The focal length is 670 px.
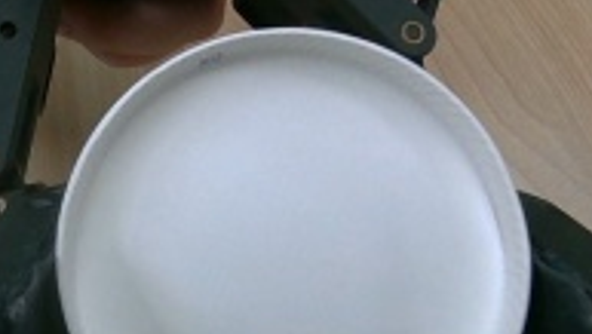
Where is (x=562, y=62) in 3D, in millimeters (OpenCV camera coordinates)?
(99, -39, 263)

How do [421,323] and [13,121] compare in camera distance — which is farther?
[13,121]

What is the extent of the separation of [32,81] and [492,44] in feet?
0.665

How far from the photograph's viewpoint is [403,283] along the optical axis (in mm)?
80

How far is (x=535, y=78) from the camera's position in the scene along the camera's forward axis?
262 mm

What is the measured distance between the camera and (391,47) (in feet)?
0.443

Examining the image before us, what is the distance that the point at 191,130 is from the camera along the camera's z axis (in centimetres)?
8.1

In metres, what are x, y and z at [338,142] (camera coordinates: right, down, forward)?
(0.005, -0.003, 0.083)

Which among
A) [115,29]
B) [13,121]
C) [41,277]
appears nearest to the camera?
[41,277]

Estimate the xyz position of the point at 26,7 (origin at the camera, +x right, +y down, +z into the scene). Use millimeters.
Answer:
(-50, -30, 121)

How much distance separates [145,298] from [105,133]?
0.067ft

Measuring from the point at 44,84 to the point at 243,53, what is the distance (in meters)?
0.065

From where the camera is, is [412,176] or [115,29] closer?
[412,176]

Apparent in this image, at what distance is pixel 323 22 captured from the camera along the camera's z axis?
14.4cm

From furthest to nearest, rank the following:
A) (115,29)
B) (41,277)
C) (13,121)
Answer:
1. (115,29)
2. (13,121)
3. (41,277)

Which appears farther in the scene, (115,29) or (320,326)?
(115,29)

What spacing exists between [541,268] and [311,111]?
0.033m

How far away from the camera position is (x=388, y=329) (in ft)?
0.259

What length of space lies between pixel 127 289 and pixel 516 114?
20.6cm

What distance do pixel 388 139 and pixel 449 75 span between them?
19.7 cm

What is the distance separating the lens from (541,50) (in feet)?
0.882

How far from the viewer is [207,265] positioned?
0.078 meters

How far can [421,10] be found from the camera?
138mm
